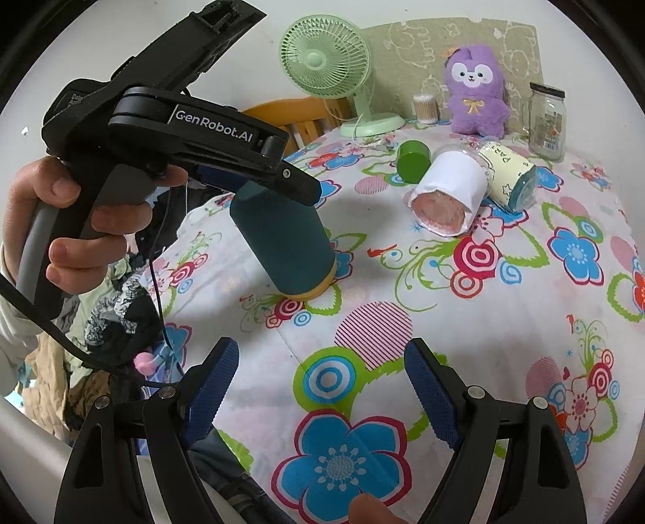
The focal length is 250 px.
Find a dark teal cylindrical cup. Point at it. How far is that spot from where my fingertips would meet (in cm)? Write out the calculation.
Where the fingertips would meet: pixel (323, 343), depth ≈ 12.9 cm
Dark teal cylindrical cup: pixel (283, 231), depth ≈ 17.7 cm
Ahead = object depth - fingertip depth = 17.7 - 12.9 = 4.8 cm
Right of the fingertips ≈ -2.8 cm
Down from the fingertips ≈ -6.8 cm
Total distance = √(ahead² + right² + down²) = √(4.8² + (-2.8)² + (-6.8)²) = 8.8 cm
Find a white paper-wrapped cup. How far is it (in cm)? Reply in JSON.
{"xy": [446, 199], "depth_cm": 19.6}
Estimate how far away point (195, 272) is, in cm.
32.9
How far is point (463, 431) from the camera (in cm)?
5.6
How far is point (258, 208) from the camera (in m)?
0.162
